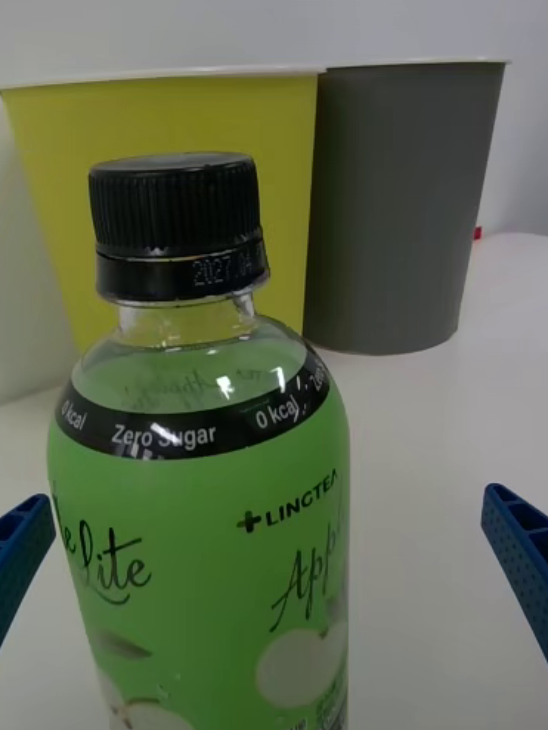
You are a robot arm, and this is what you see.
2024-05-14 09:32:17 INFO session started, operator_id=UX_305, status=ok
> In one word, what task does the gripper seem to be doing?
Grasping
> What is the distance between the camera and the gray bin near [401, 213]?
About 45.1 cm.
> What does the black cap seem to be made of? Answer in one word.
Plastic
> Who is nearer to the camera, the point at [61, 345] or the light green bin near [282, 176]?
Should be the light green bin near [282, 176].
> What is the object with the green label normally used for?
It is used to hold a drink.
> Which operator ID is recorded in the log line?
UX_305
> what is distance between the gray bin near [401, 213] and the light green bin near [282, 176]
It's about 14.4 cm.
